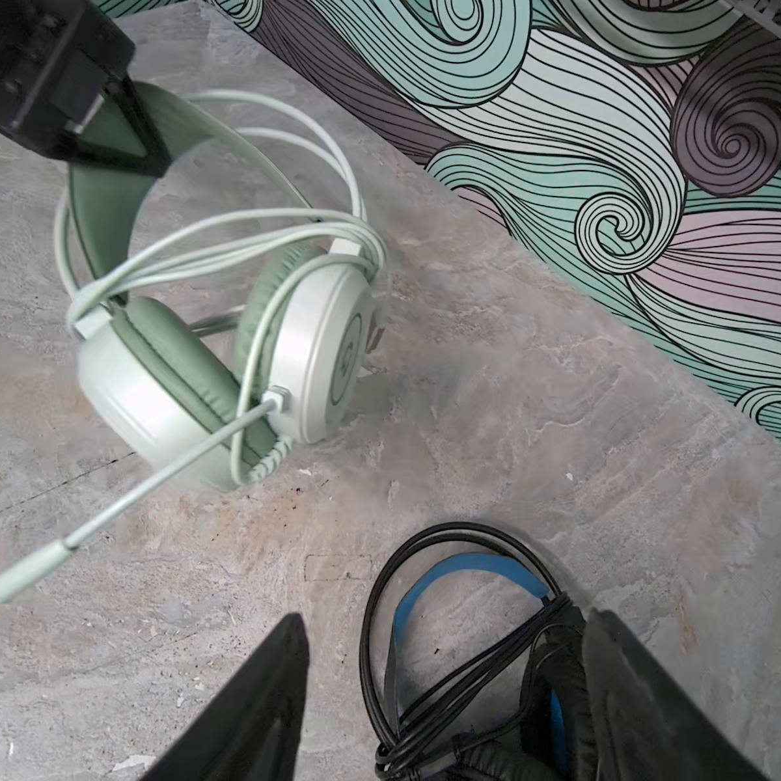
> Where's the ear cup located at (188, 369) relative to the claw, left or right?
Left.
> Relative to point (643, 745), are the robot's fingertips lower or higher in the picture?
Higher.
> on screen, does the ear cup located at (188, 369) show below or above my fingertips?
Above.
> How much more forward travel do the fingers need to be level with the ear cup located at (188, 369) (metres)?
0.122 metres.
